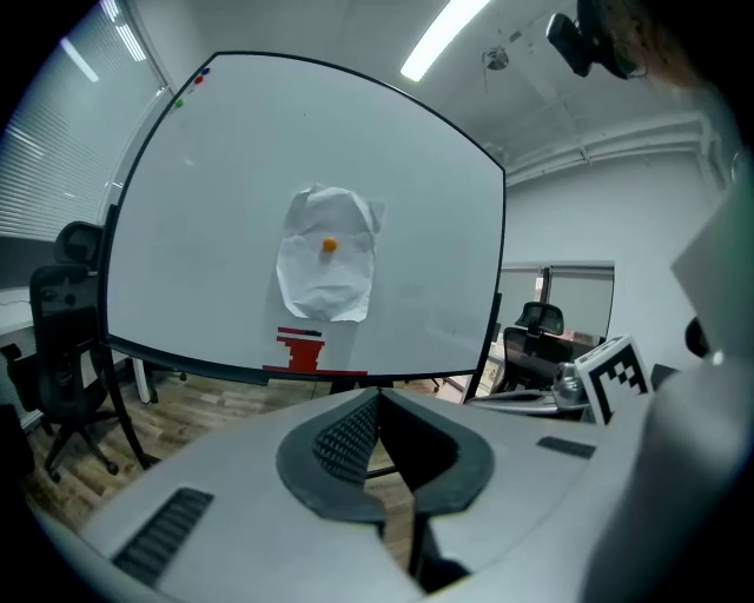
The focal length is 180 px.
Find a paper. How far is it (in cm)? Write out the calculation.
Position in the image: (323, 285)
Edge pixels: (279, 246), (373, 261)
Apparent size = √((373 - 279)² + (261 - 246)²) = 95 px
Real size ≈ 20.7 cm
Distance from the camera = focal length × real size / apparent size = 180 × 20.7 / 95 = 39.2 cm
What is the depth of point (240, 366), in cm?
31.8
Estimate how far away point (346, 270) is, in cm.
38.6
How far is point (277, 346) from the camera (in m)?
0.347
